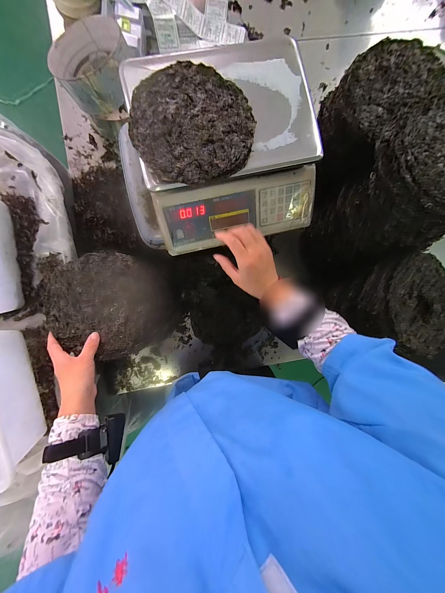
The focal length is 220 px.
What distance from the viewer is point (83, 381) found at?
353 millimetres

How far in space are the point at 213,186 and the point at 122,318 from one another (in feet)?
0.99

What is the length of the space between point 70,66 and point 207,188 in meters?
0.57

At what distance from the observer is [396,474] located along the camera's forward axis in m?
0.16

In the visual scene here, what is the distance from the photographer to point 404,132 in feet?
1.16

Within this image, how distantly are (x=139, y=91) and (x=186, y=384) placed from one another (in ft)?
1.83

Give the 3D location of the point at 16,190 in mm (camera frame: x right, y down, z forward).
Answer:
(-440, -227, 466)

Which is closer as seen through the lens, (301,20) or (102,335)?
(102,335)

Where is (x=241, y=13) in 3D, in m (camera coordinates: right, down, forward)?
(0.060, -0.906, 0.698)

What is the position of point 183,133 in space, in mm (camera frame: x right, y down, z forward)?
(-63, -267, 356)

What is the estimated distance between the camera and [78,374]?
35.3cm

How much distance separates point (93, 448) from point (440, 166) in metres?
0.70

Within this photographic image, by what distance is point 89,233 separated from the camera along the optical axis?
591mm

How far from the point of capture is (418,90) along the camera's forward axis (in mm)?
436

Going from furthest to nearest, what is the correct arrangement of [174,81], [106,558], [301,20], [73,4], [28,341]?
1. [301,20]
2. [73,4]
3. [28,341]
4. [174,81]
5. [106,558]

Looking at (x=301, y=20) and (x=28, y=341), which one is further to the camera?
(x=301, y=20)

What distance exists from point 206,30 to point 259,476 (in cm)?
111.6

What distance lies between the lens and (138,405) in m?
0.93

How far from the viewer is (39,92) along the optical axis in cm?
138.1

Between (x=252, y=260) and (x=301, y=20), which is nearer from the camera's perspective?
(x=252, y=260)

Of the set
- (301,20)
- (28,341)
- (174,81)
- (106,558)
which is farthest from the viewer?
(301,20)

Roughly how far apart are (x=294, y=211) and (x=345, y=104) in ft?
0.77

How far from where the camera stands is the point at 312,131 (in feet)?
1.31
